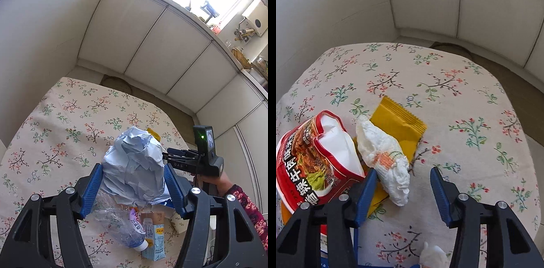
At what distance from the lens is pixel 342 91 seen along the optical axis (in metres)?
0.19

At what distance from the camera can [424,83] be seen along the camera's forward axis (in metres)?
0.19

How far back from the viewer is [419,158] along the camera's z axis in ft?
0.46

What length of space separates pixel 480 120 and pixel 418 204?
12.7 cm

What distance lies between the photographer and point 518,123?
156mm

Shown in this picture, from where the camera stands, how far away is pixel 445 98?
17.6 cm

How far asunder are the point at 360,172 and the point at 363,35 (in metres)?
0.71

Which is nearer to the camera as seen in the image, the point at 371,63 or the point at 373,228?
the point at 373,228

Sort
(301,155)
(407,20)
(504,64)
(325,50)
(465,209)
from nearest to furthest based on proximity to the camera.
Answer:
1. (465,209)
2. (301,155)
3. (325,50)
4. (504,64)
5. (407,20)

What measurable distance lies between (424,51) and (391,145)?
0.19 m

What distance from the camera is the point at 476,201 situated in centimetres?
6.9

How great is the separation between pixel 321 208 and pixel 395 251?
0.319 ft

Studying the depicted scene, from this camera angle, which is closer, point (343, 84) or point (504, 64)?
point (343, 84)

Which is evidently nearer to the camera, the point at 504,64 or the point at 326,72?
the point at 326,72

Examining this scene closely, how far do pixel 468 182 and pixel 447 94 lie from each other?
0.12 meters

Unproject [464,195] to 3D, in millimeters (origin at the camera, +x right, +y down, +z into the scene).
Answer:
(36, 39, 77)

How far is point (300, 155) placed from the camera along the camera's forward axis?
0.09 meters

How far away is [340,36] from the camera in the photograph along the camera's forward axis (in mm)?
428

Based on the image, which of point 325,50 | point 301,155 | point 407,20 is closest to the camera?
point 301,155

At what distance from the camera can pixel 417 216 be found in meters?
0.12

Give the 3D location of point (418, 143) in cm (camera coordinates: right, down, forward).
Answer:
(1.0, 1.0, 14.7)

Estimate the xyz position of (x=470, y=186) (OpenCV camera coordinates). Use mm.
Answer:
(65, 55, 128)
